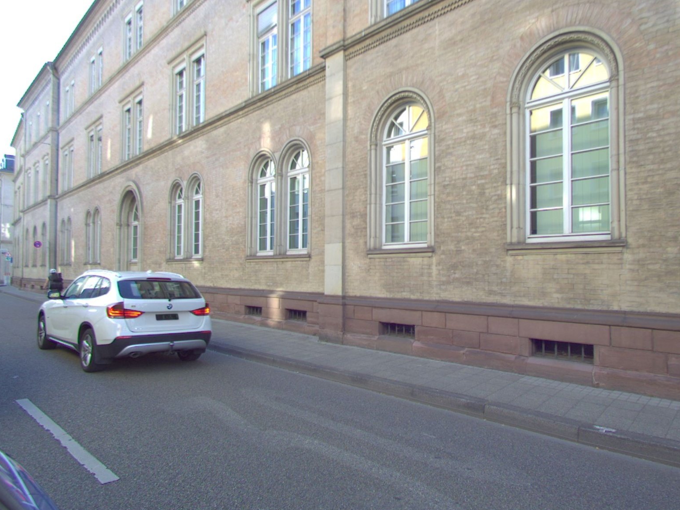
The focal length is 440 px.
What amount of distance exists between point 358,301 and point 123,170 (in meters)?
15.4

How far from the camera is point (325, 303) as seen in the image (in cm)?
898

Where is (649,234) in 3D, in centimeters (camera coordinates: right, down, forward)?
(369, -24, 505)

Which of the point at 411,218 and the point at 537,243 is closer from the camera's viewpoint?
the point at 537,243

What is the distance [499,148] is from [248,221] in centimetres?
759

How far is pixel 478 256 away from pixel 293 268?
202 inches

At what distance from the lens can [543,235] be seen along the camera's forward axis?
244 inches

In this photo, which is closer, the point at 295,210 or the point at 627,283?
the point at 627,283

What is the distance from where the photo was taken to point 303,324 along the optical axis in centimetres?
1016

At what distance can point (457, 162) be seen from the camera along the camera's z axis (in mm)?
6975

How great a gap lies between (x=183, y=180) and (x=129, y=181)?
5.43 m

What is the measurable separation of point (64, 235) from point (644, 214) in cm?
3080

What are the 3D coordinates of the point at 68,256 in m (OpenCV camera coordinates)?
(-15.90, 0.10, 26.98)

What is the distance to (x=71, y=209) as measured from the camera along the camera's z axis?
2614 cm

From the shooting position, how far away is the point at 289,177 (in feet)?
37.0

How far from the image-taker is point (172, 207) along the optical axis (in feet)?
53.1

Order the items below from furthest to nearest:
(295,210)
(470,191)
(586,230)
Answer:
(295,210) > (470,191) > (586,230)

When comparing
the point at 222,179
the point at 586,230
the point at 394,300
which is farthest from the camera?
the point at 222,179

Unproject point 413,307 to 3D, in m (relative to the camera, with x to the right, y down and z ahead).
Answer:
(1.26, 0.87, 7.42)

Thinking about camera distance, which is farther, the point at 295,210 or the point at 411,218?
the point at 295,210

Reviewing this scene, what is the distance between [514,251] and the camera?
6.25 meters

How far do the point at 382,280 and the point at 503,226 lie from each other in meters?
2.56

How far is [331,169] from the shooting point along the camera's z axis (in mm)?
9097
